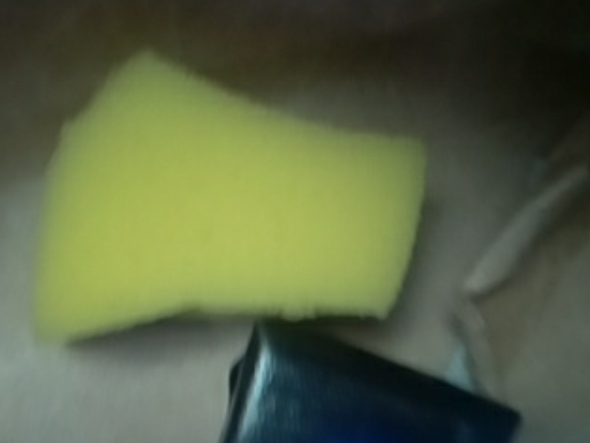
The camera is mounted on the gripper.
- the spot at pixel (344, 68) observed depth (inches): 4.7
- distance camera to the spot at pixel (338, 230) (inches): 3.5
- front-most of the spot at pixel (419, 425), the spot at pixel (198, 379): spot at pixel (419, 425)
- the spot at pixel (409, 0) z-depth (inches): 4.6
- true distance the spot at pixel (419, 425) to the spot at pixel (338, 230) (inches): 1.2
- 3D distance between the spot at pixel (340, 168) and the spot at pixel (174, 104) (inches): 1.0
